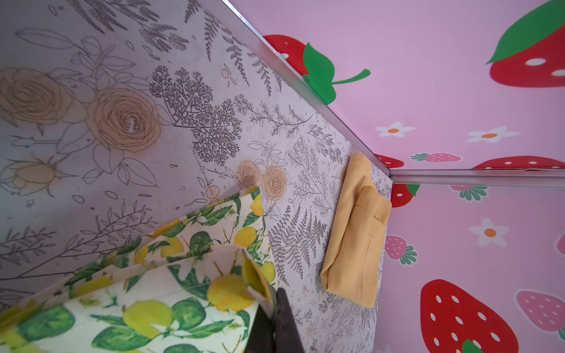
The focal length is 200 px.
camera to point (359,116) distance pls
(in centimetres) Tell me briefly. The estimated depth of point (359,116) from the camera is 34.6 centimetres.
which of point (138,90) and point (284,307) does the camera see from farther away
Tell me briefly. Of point (138,90) and point (284,307), the camera is farther from point (138,90).
Guess how far point (387,132) is from the lens. (in centimetres) Tell me briefly. The distance between the lens and point (387,132) is 38.3 centimetres.
